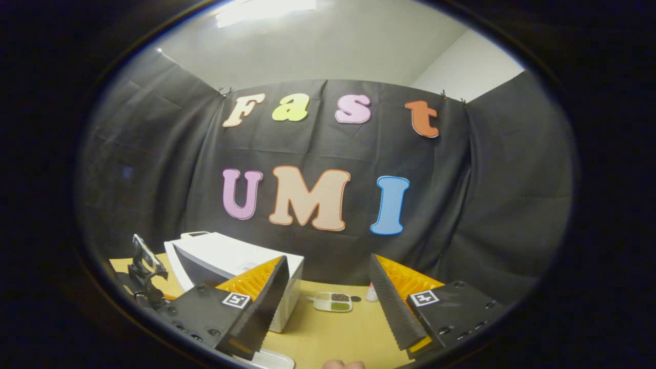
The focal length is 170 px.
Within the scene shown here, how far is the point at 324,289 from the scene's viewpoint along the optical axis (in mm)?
645

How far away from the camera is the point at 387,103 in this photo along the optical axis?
2.456 feet

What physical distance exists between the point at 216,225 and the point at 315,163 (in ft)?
2.364

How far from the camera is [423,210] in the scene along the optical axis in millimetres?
694

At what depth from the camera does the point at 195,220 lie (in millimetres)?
788

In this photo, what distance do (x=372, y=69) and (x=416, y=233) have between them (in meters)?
1.920

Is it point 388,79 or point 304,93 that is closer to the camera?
point 304,93

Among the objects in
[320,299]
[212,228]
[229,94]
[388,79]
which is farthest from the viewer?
[388,79]

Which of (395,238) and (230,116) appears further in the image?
(230,116)

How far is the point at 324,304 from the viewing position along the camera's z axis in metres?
0.500

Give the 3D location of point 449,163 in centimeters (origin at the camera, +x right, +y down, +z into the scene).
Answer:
(61.6, -14.5, 66.9)

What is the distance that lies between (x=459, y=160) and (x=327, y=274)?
95.9cm

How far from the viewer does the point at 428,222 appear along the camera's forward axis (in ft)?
2.227

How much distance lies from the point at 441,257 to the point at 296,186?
35.37 inches

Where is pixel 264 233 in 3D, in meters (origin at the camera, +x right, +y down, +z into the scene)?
(-0.334, 0.266, 0.775)

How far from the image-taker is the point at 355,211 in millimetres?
736

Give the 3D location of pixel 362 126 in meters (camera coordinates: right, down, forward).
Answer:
(0.168, -0.353, 0.760)

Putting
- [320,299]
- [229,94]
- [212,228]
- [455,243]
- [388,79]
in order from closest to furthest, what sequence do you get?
[320,299] < [455,243] < [212,228] < [229,94] < [388,79]

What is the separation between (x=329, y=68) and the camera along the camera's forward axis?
4.524ft

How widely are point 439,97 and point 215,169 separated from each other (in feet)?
4.884

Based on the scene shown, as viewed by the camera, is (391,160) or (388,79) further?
(388,79)

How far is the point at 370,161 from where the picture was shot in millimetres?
743

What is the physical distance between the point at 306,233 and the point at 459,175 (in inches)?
34.17
